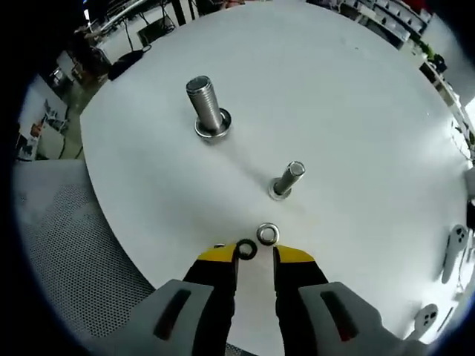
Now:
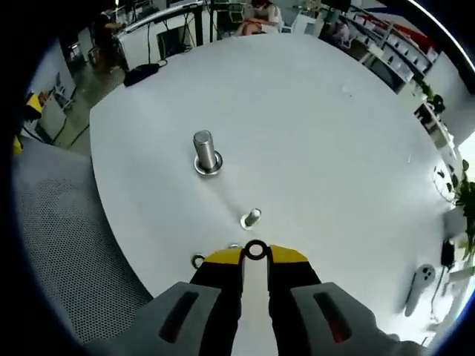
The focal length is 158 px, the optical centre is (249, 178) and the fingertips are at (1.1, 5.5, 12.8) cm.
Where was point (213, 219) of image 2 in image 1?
[229, 192]
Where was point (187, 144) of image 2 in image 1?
[184, 114]
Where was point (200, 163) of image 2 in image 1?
[201, 124]
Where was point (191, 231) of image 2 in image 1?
[203, 213]
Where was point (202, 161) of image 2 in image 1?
[204, 120]
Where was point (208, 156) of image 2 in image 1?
[211, 109]
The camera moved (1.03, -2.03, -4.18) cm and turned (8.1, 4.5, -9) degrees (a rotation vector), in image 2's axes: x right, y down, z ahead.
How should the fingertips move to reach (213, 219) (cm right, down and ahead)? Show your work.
Same point in image 1: (229, 192)
Lens distortion: small
Without the rotation = (229, 192) rotated by (-8.1, -4.5, 9) degrees = (212, 211)
Shift in y = 211 − 219 = -8 px, too small to triangulate
Estimated depth ≈ 18.0 cm
Right of the camera ≈ -4.3 cm
Down from the camera ≈ 4.9 cm
Offset = (right, down, depth) − fingertips = (-4.3, 4.9, 18.0) − (1.1, 5.5, 12.8) = (-5.4, -0.6, 5.2) cm
Would closing now pinch that exact spot? no
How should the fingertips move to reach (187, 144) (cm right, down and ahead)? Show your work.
Same point in image 1: (184, 114)
Lens distortion: too large to triangulate
Estimated depth ≈ 21.7 cm
Right of the camera ≈ -9.2 cm
Down from the camera ≈ -5.0 cm
Offset = (right, down, depth) − fingertips = (-9.2, -5.0, 21.7) − (1.1, 5.5, 12.8) = (-10.3, -10.5, 8.9) cm
Would closing now pinch that exact spot? no
